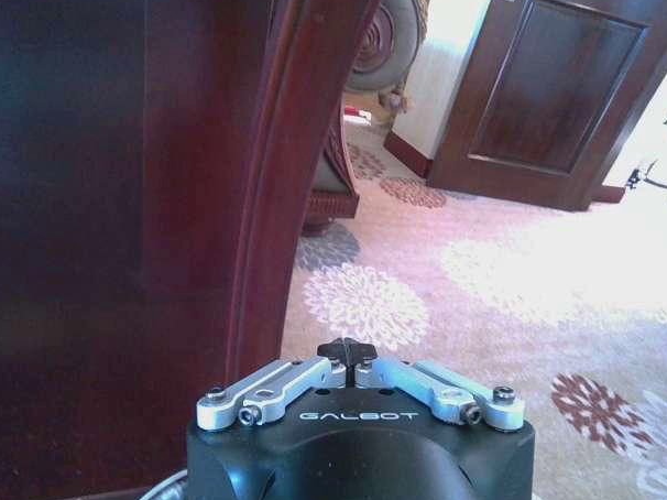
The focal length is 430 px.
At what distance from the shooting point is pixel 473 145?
6.167ft

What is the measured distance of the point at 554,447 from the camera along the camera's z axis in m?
0.850

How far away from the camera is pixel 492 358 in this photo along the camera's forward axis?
1035 mm

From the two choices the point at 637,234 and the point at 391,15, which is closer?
the point at 391,15

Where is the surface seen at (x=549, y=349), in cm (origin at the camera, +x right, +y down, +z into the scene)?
(56.1, 25.8, 112.0)

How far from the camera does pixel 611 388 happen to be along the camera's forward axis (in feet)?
3.427

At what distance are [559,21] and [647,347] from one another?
4.024ft

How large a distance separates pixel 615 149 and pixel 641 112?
6.73 inches

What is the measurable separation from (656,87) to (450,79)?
34.13 inches

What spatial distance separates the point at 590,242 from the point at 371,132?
49.85 inches

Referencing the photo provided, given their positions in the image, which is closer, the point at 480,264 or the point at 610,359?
the point at 610,359

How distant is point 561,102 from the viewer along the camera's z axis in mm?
1821

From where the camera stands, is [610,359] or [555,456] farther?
[610,359]

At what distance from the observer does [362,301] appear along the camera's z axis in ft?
3.647

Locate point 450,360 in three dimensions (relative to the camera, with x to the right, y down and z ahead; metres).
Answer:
(0.268, 0.253, 0.987)

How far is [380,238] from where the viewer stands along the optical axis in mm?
1424

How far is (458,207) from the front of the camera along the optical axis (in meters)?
1.812

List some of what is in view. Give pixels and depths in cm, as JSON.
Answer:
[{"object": "curved table leg", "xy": [268, 184], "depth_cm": 42.1}]
